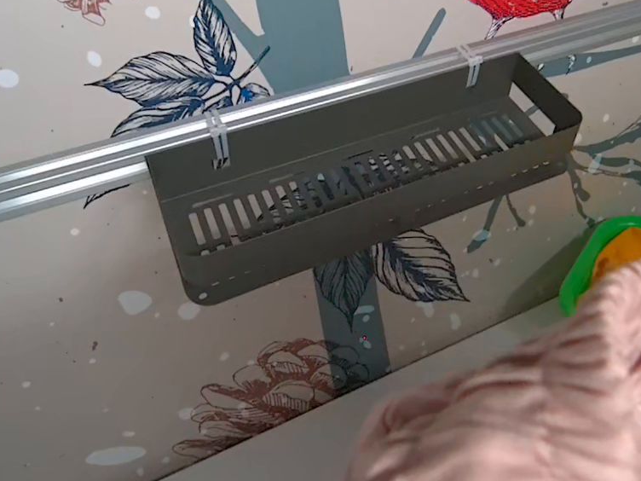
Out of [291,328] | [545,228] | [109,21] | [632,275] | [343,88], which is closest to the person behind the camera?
[632,275]

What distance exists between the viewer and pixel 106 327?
2.144 feet

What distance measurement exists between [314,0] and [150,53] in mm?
164

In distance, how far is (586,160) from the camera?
80.5 cm

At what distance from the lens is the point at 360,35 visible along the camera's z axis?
59.8cm

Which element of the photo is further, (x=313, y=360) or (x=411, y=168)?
(x=313, y=360)

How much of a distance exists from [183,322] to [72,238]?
15.9cm

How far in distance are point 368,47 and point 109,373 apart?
446 millimetres

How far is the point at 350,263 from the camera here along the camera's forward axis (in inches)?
29.19

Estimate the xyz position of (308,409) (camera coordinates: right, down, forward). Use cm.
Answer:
(-1.2, 21.9, 82.9)

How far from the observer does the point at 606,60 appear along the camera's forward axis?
0.726 m

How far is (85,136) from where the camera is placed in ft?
1.797

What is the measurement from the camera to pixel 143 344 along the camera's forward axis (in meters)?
0.682

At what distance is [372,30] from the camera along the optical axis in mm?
599

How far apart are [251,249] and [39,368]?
323mm

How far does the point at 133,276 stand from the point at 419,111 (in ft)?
1.141

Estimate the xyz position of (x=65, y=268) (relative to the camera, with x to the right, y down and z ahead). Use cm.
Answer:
(-25.2, 2.3, 60.4)

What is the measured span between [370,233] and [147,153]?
0.208 metres

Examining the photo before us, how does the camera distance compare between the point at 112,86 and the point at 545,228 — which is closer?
the point at 112,86

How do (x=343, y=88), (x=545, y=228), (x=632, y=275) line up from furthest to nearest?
(x=545, y=228)
(x=343, y=88)
(x=632, y=275)

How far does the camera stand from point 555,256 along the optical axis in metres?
0.883

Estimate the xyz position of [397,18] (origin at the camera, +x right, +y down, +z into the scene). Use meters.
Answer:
(0.085, -0.226, 0.604)

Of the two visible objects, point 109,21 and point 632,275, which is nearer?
point 632,275
